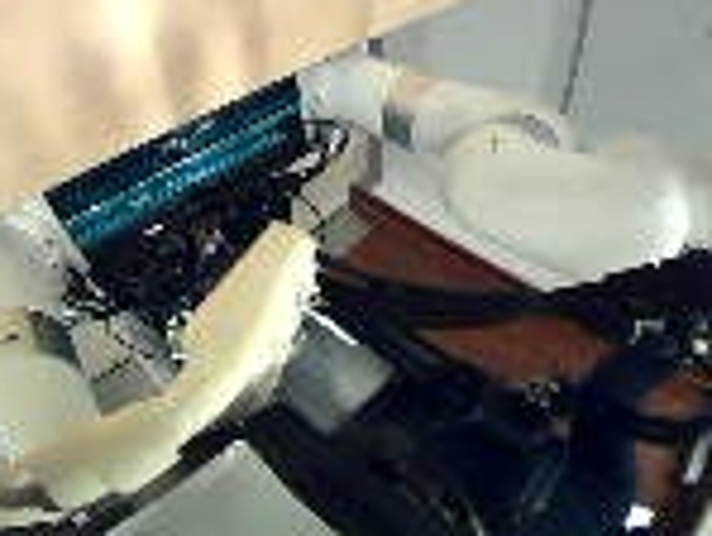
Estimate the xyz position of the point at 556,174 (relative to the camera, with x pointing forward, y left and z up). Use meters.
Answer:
(0.246, -0.148, 0.055)

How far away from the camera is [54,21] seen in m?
0.163

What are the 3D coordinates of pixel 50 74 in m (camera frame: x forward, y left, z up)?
(0.187, 0.229, 0.113)

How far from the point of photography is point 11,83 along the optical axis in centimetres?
17.2

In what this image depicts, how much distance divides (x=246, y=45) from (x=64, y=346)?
0.303 metres

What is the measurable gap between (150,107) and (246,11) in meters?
0.127

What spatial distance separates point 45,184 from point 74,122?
0.061m

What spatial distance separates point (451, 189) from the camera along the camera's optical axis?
306 mm

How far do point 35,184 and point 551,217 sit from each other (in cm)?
40.2

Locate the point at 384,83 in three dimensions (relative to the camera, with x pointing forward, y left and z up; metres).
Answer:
(0.369, -0.035, 0.200)

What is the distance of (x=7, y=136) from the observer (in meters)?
0.195

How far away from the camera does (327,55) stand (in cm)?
37.1

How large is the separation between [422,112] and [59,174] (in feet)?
1.144

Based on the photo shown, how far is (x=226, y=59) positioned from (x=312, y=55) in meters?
0.114

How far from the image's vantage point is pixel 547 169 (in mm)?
251

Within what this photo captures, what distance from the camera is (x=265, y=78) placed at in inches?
13.06

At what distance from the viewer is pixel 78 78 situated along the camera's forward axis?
0.674 ft

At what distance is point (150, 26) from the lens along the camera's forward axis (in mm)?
214
